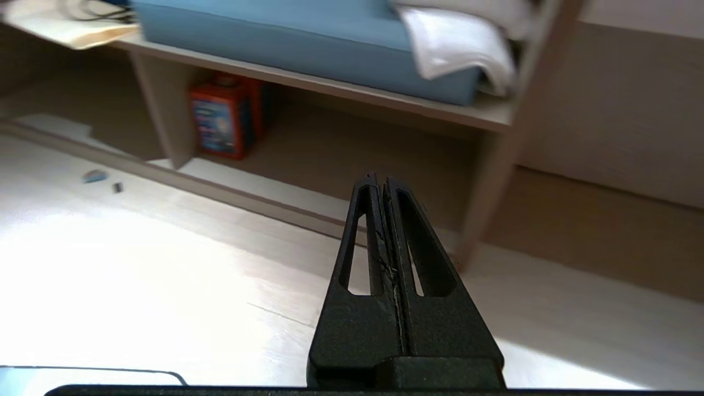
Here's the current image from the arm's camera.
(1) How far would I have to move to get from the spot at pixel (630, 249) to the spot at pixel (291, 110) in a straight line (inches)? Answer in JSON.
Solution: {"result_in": 41.6}
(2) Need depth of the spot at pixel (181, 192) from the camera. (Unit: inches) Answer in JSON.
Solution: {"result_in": 41.1}
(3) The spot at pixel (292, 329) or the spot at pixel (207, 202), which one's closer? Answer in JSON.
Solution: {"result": "spot at pixel (292, 329)"}
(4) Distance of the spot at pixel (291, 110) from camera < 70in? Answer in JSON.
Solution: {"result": true}
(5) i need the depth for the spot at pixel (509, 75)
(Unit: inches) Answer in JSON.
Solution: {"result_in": 23.6}
